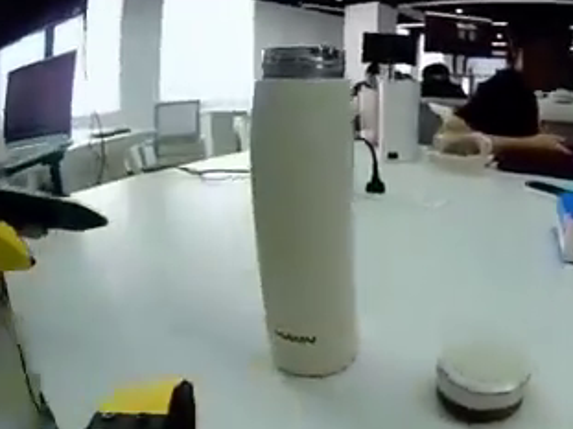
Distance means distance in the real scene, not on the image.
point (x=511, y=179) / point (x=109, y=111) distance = 471.7 centimetres.
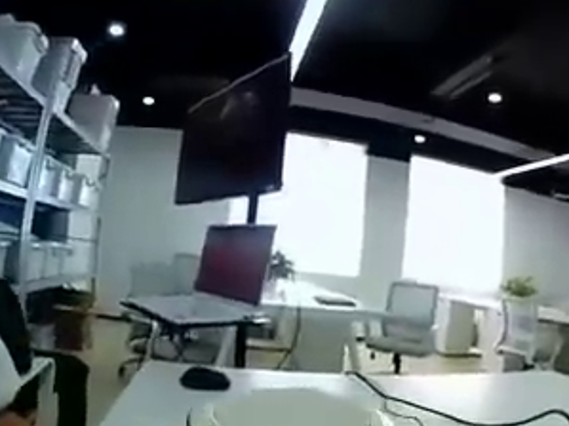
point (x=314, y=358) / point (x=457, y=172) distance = 404.5 centimetres.
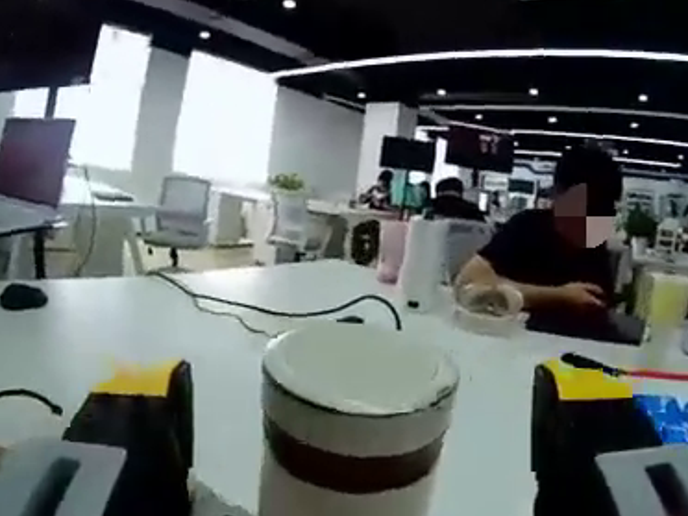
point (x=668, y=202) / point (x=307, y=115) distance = 602.3 centimetres.
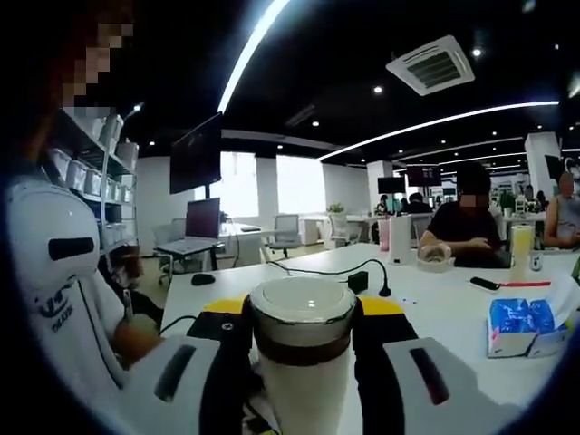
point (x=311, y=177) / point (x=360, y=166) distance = 197.7 centimetres.
